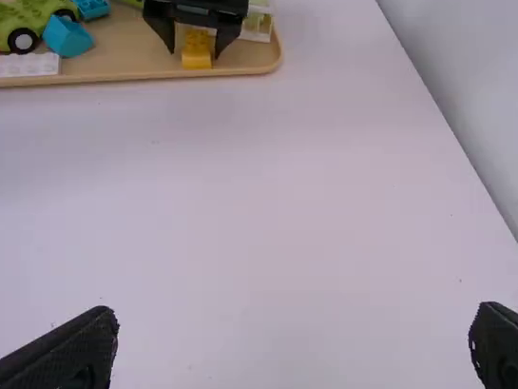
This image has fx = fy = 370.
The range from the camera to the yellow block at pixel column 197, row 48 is 0.421 m.
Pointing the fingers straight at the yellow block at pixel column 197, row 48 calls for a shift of 0.113 m left and 0.032 m up.
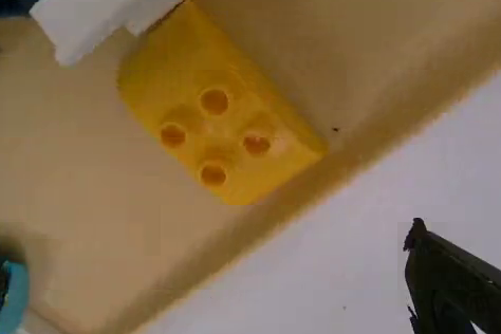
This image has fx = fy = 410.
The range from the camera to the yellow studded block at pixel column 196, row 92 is 0.113 m.
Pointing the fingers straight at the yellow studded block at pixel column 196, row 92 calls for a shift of 0.003 m left and 0.027 m up.
